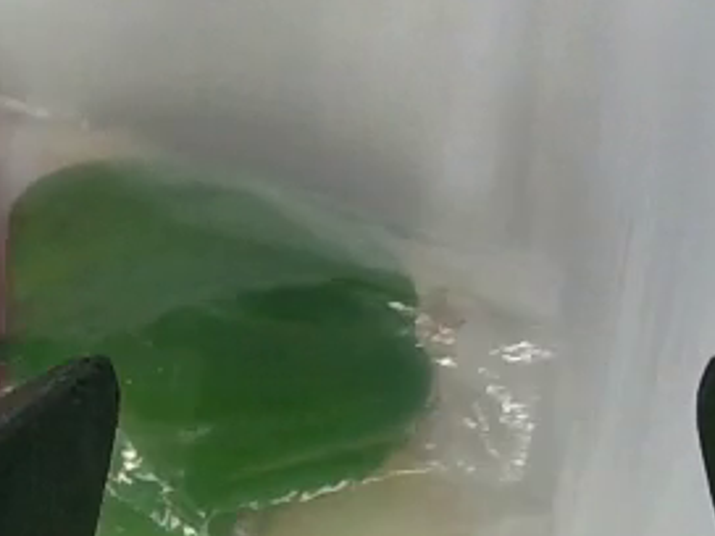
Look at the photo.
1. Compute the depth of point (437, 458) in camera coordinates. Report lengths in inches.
10.9
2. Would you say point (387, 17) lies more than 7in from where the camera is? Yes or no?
Yes.
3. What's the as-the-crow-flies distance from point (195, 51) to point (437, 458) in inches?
4.9
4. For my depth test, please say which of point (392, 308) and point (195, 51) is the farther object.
point (195, 51)
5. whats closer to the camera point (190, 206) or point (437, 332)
point (190, 206)
